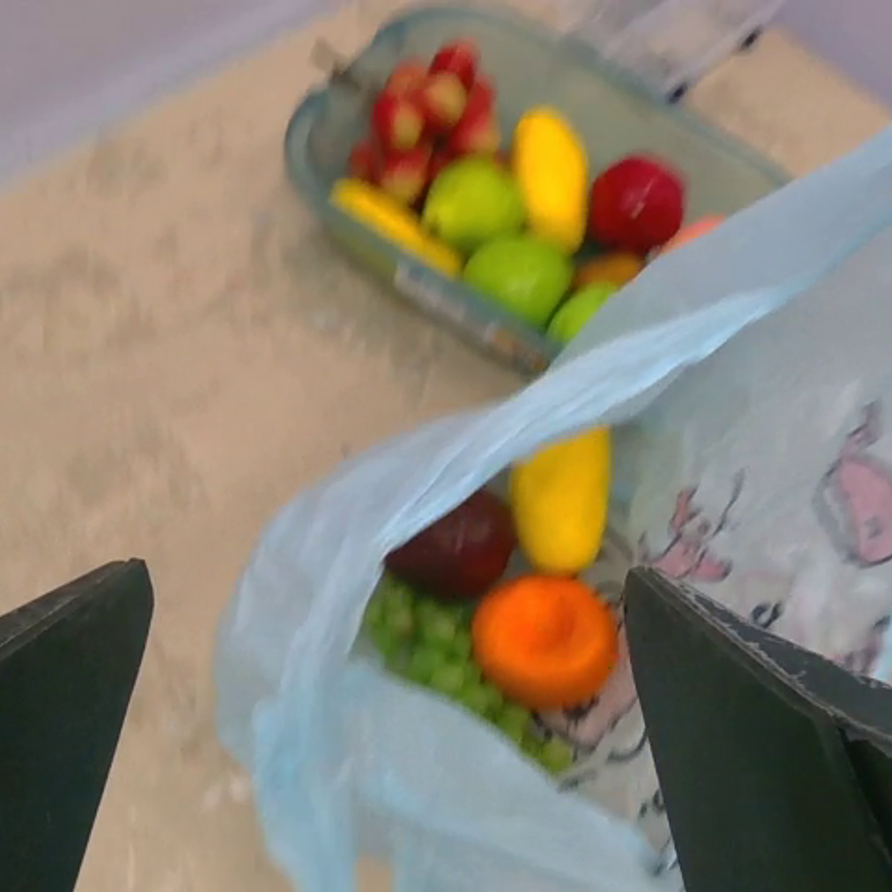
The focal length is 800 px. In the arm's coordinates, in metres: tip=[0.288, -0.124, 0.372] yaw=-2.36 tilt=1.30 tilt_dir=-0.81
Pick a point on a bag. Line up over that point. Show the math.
Bag: pixel (816, 372)
Spot straight below the gripper: (348, 759)
Error right in the image ≈ 0.183 m
Error up in the image ≈ 0.132 m
Image right, in the arm's axes = (cos(yaw), sin(yaw)) = (cos(-2.36), sin(-2.36)) = (-0.710, -0.704)
Image up, in the arm's axes = (-sin(yaw), cos(yaw)) = (0.704, -0.710)
Move = error right × image right + error up × image up = 0.183 × (-0.710, -0.704) + 0.132 × (0.704, -0.710) = (-0.037, -0.223) m
Goal = tip + move = (0.288, -0.124) + (-0.037, -0.223) = (0.251, -0.347) m
Length of the move = √((-0.037)² + (-0.223)²) = 0.226 m
Lined up already (within 0.02 m)? 0.226 ≥ 0.02, so no
